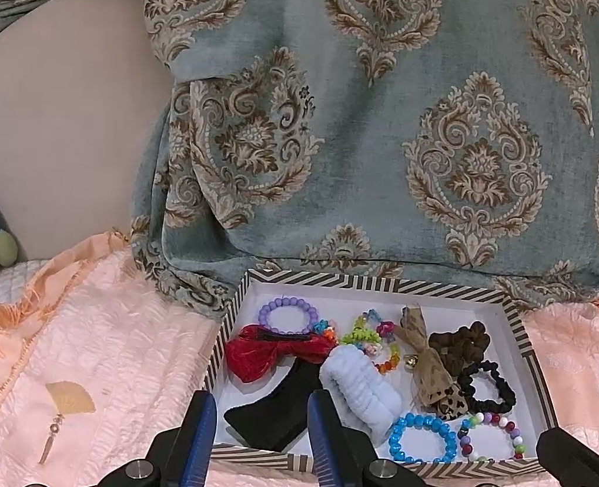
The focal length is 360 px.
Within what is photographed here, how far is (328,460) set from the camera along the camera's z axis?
0.077m

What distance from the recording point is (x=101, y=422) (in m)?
0.276

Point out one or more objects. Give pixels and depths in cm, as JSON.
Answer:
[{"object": "teal damask curtain", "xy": [410, 107], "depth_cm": 43.3}, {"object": "peach quilted satin bedspread", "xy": [122, 360], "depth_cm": 34.2}]

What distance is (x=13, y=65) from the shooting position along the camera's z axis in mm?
451

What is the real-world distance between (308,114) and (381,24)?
0.162 meters

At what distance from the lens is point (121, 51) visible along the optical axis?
0.449 m

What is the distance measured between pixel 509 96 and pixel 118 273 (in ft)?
1.977

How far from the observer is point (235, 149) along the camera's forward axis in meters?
0.452

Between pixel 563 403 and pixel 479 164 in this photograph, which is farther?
pixel 479 164

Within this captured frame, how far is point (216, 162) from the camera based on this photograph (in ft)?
1.393

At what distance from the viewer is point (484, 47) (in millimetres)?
400

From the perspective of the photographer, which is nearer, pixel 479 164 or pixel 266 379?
pixel 266 379

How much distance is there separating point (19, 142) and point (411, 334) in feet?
2.317

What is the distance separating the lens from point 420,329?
0.363m

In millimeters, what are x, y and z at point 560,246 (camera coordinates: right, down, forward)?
(379, -15, 425)

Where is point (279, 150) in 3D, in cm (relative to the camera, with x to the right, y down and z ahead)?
(-2.4, -12.2, 45.9)

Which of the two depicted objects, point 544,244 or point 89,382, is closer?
point 89,382

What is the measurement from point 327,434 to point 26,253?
2.539 feet
